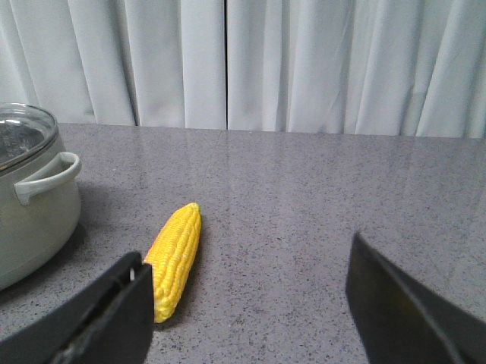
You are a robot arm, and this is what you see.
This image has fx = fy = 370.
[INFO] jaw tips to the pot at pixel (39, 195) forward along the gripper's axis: 239 millimeters.
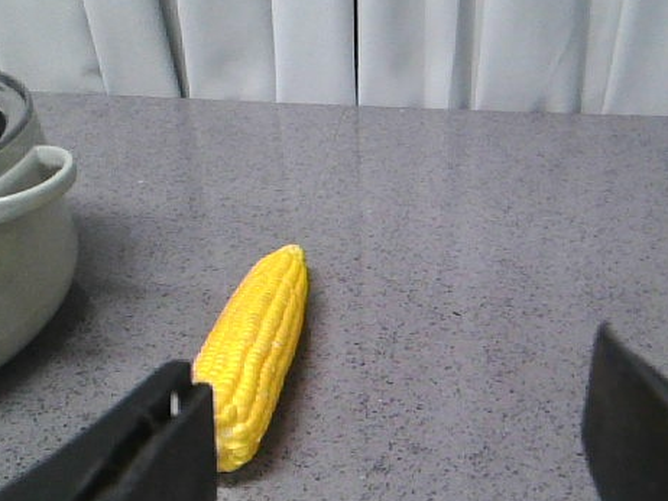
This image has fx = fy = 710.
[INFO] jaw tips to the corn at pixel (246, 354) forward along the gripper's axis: 218 millimeters.
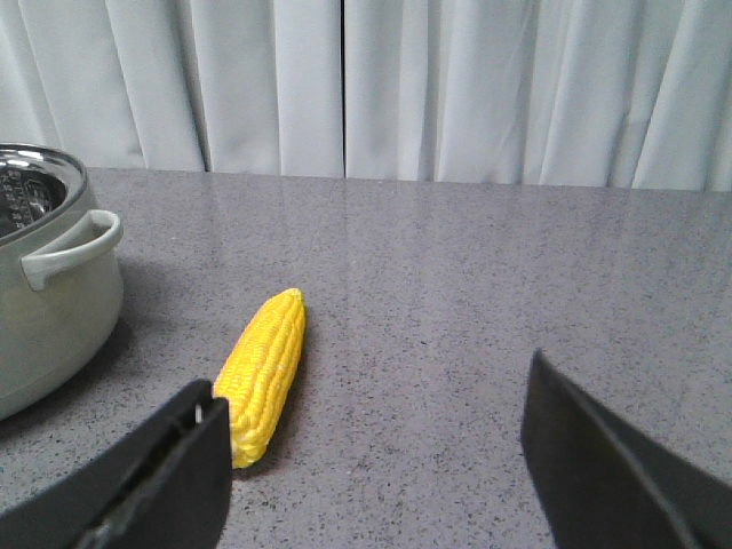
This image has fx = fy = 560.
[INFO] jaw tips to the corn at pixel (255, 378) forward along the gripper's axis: 214 millimeters.
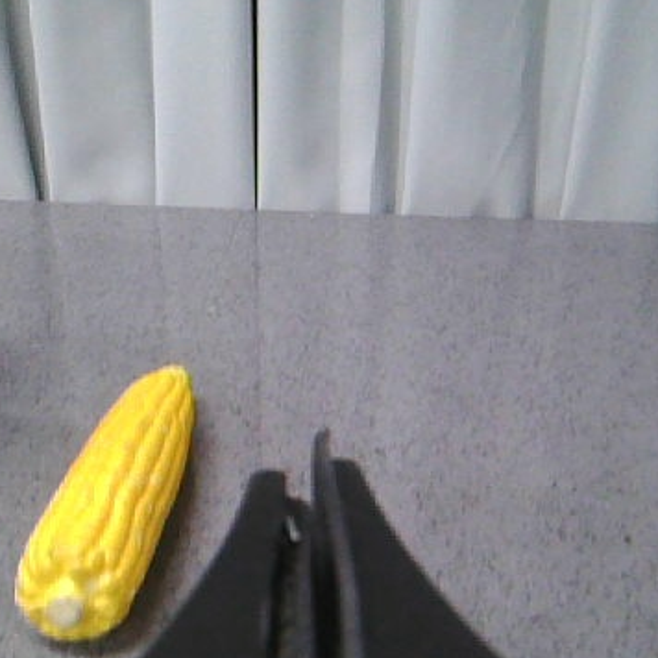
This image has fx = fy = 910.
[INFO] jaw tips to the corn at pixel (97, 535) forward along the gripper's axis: 194 millimeters.
